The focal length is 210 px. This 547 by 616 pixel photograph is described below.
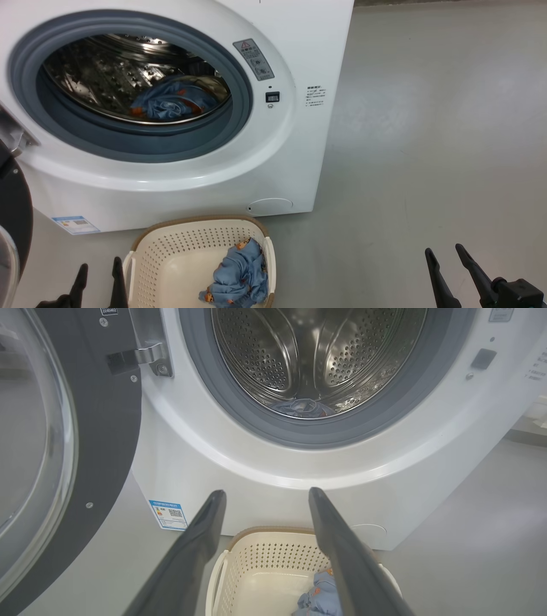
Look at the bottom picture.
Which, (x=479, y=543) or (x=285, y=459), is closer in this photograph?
(x=285, y=459)

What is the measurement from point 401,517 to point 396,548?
159 mm

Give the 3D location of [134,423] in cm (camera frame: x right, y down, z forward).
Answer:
(-15.9, -3.7, 23.2)

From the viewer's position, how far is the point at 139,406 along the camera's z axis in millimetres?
230

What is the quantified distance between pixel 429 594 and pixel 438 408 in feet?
1.362

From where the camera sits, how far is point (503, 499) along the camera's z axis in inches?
27.30

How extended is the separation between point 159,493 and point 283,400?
305 mm

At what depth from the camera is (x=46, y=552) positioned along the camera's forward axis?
19.0 cm

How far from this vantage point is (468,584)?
46.2 cm

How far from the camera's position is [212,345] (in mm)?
249

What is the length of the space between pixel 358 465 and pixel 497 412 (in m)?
0.189

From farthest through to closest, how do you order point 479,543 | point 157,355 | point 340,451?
point 479,543 → point 340,451 → point 157,355

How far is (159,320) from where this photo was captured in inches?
8.64

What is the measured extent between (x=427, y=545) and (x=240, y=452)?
0.546m

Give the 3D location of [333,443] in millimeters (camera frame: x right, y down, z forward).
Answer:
(92, -20, 328)

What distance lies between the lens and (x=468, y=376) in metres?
0.250

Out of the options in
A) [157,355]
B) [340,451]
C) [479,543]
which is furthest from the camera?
[479,543]

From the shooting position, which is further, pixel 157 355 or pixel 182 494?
pixel 182 494

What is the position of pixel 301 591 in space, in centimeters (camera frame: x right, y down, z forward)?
(5.4, 28.7, 44.1)

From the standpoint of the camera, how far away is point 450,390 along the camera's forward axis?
10.44 inches

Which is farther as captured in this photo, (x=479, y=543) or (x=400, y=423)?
(x=479, y=543)

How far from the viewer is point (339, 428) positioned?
0.321m

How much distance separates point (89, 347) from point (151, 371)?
87 millimetres
